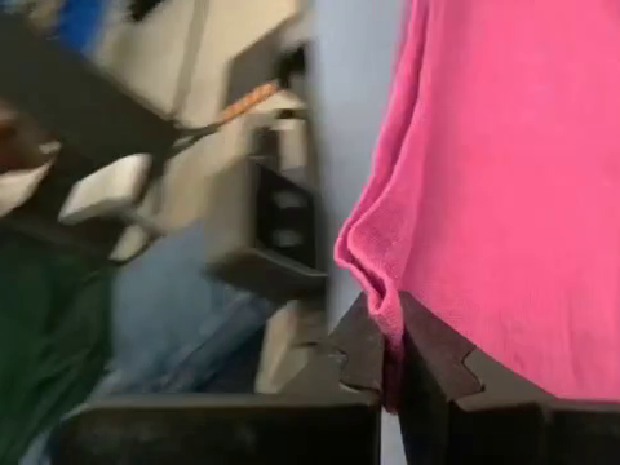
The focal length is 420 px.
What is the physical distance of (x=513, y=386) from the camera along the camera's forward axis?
59 mm

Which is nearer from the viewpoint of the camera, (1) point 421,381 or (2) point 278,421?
(2) point 278,421

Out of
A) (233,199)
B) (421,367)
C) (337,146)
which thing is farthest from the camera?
(337,146)

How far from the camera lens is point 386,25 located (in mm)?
210

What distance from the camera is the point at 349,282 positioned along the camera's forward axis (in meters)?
0.171

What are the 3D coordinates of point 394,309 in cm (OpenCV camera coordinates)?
(1.9, 1.7, 9.2)

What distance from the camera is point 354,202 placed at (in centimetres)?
18.3

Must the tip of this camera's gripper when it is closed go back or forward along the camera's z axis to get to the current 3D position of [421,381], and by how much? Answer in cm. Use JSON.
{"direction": "back", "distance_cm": 3.4}

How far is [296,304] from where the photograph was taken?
0.603 feet

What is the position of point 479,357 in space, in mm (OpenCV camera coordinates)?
(29, 21, 68)

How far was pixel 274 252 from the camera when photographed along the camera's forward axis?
15.6 centimetres

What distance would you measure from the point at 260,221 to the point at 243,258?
0.048 ft

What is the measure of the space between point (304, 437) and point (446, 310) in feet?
0.364

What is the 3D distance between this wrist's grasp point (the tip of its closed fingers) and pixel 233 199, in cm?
7.6

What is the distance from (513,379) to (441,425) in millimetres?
13

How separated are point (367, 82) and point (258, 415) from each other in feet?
0.635

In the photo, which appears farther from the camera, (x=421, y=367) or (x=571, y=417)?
(x=421, y=367)

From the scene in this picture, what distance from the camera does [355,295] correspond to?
0.167 m

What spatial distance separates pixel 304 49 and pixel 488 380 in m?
0.232

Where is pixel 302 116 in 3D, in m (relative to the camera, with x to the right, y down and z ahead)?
(-0.003, -0.062, 0.229)

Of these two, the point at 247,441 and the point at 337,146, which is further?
the point at 337,146

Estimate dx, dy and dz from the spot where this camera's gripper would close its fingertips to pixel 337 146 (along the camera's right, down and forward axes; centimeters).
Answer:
(-0.7, -6.0, 9.5)

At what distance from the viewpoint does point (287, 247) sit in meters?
0.161

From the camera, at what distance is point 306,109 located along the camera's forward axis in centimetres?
22.9

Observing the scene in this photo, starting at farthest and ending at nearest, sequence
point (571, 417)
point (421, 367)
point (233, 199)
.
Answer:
point (233, 199)
point (421, 367)
point (571, 417)
